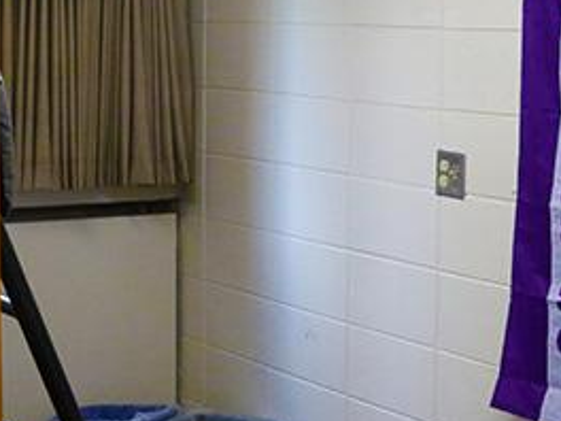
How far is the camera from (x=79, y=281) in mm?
4816

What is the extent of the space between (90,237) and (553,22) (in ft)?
6.36

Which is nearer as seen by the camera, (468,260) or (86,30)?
(468,260)

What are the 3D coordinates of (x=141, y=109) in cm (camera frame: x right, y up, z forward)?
(-43, 31, 474)

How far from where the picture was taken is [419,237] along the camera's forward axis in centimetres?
392

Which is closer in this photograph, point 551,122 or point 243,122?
point 551,122

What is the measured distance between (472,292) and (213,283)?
4.31 feet

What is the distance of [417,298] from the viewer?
3939 millimetres

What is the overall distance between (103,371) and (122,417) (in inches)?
7.3

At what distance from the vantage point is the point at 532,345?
3.53 metres

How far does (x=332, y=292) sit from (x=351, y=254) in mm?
152

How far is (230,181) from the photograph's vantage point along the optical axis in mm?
4747

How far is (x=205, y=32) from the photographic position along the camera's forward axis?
482 centimetres

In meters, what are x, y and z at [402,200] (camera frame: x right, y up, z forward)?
(0.32, 0.02, 3.98)

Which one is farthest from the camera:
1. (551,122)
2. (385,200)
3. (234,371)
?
(234,371)

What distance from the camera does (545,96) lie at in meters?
3.44

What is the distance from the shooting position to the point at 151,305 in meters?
4.96

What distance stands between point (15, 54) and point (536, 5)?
70.3 inches

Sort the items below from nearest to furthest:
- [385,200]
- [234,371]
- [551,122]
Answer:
[551,122] < [385,200] < [234,371]

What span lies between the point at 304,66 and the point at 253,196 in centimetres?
49

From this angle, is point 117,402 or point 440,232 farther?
point 117,402

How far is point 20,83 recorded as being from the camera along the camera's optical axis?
458cm

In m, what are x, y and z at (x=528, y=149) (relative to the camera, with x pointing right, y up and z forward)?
(0.57, 0.14, 3.50)
